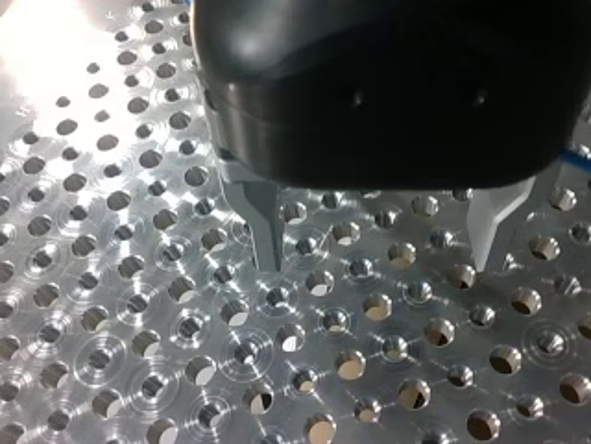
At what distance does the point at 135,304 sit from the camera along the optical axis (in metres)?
0.18

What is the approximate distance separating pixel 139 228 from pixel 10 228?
0.05m

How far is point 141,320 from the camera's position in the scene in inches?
7.15

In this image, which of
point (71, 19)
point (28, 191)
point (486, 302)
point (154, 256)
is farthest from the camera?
point (71, 19)

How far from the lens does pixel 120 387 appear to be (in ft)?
0.56

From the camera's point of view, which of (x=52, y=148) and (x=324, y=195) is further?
(x=52, y=148)

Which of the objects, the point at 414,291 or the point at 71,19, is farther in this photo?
the point at 71,19

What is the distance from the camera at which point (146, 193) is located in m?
0.21

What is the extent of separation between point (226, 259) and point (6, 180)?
94 millimetres

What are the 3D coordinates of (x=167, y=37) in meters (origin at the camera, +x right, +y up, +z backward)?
(-0.055, 0.079, -0.248)

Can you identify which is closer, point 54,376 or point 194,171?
point 54,376

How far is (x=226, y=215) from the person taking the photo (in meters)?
0.20

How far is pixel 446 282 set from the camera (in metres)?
0.17

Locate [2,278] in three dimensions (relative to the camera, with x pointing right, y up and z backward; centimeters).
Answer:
(-9.8, -1.9, -19.7)

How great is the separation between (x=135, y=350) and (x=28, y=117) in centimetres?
11.4

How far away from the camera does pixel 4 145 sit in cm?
22.8

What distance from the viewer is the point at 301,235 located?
0.19 meters

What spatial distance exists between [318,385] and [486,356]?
50 millimetres

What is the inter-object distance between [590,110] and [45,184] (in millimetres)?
202

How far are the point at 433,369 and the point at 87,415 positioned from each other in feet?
0.34

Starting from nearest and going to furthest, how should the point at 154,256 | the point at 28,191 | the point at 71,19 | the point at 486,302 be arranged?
the point at 486,302 → the point at 154,256 → the point at 28,191 → the point at 71,19

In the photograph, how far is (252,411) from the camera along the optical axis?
16.2 cm

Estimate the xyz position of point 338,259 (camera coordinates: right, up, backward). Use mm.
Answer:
(14, -12, -183)
